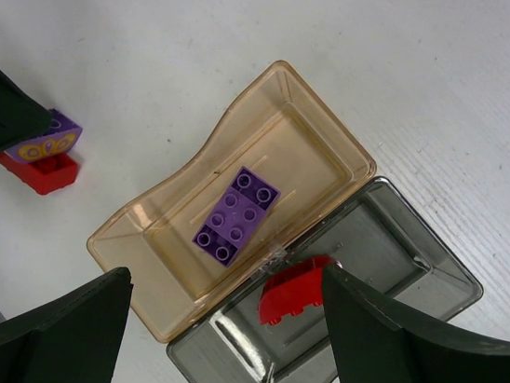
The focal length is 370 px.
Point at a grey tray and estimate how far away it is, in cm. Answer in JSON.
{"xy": [258, 375], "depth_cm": 27.2}
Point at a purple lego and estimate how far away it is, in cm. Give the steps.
Pixel: (237, 214)
Edges: (209, 254), (262, 180)
Size in pixels = √((262 − 209)² + (254 − 180)²) = 91 px
Real size ≈ 6.1 cm
Depth = focal length × real size / size in pixels = 370 × 6.1 / 91 = 24.8 cm
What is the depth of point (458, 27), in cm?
23.0
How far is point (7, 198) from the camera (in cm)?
30.9
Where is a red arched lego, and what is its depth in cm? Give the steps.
Pixel: (293, 289)
Edges: (288, 268), (305, 306)
Size in pixels = √((305 − 288)² + (306 − 268)²) = 42 px
Real size ≈ 2.8 cm
Depth = focal length × real size / size in pixels = 370 × 2.8 / 42 = 24.7 cm
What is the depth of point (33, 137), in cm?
23.3
